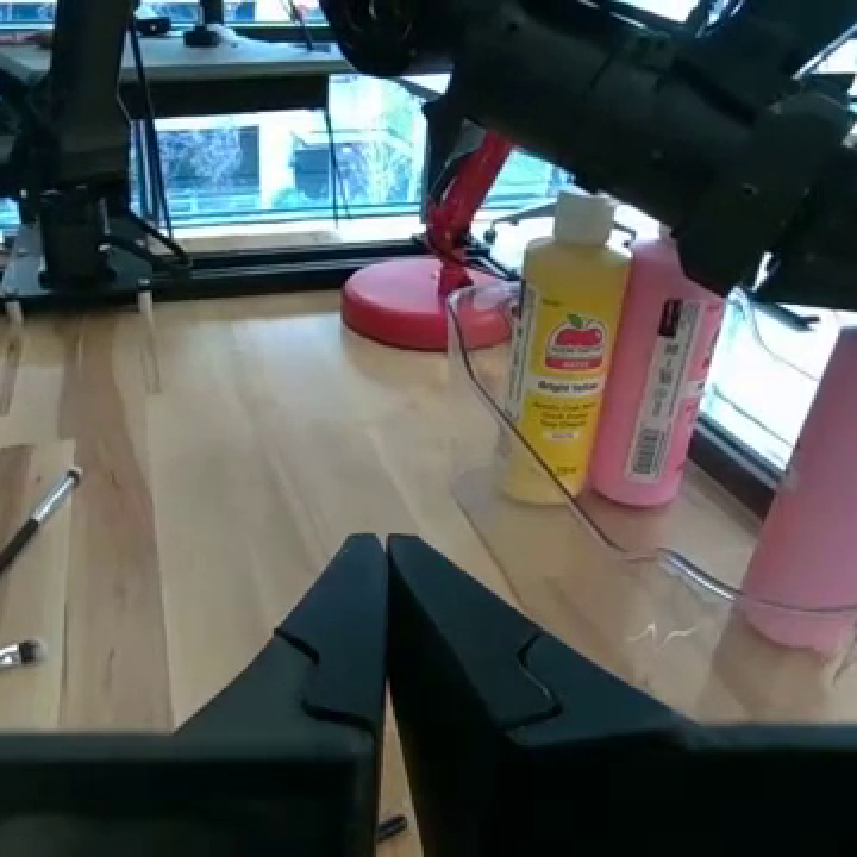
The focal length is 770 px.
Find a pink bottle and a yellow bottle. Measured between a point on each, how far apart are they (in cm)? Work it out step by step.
Pink bottle: at (672, 310), depth: about 35.9 cm
Yellow bottle: at (577, 265), depth: about 35.3 cm
Gap across the image: about 5.0 cm
Depth gap = 35.9 - 35.3 = 0.6 cm
Distance = sqrt(gap across the image^2 + depth gap^2) = sqrt(5.0^2 + 0.6^2) = 5.0 cm
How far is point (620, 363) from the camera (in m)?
0.385
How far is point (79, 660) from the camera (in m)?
0.323
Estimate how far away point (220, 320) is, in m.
0.642
